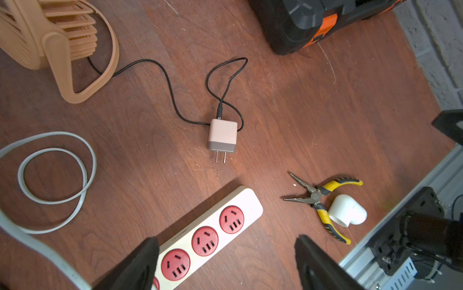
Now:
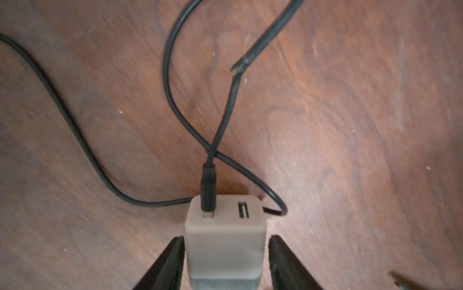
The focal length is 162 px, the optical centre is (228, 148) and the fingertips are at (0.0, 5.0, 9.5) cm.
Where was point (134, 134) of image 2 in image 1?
[191, 98]
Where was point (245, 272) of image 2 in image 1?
[230, 140]
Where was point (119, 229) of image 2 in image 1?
[175, 136]
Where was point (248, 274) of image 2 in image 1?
[231, 141]
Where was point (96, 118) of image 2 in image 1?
[179, 91]
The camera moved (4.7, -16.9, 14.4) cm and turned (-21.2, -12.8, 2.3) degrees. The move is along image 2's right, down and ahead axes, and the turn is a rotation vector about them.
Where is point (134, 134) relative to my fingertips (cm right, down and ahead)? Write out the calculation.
Match in image 1: (191, 98)
Lens distortion: small, but non-square pixels can throw off triangulation
Depth ≈ 9.7 cm
Right of the camera = (x - centre x) * depth / focal length = (134 - 228) * 9.7 / 162 = -5.6 cm
Down from the camera = (y - centre y) * depth / focal length = (134 - 148) * 9.7 / 162 = -0.8 cm
Offset = (right, down, depth) - fingertips = (-5.6, -0.8, 9.7) - (0.0, 5.0, 9.5) = (-5.6, -5.8, 0.2) cm
Is that point where the fingertips would close? no
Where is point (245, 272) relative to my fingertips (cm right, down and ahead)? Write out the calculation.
Match in image 1: (230, 140)
Lens distortion: small
Without the rotation = (230, 140) rotated by (21.2, 12.8, -2.3) degrees = (268, 73)
Parallax in y = 73 - 272 = -199 px
Pixels from centre = 73 - 148 = -75 px
Depth = (focal length * move down - pixels from centre * move ahead) / parallax = (162 * (-16.9) - (-75) * 14.4) / (-199) = (-2737.8 - (-1080)) / (-199) = -1657.8 / (-199) = 8.3 cm
Right of the camera ≈ 0.9 cm
Down from the camera ≈ 6.0 cm
Offset = (right, down, depth) - fingertips = (0.9, 6.0, 8.3) - (0.0, 5.0, 9.5) = (0.9, 1.0, -1.2) cm
Is that point where the fingertips would close? yes
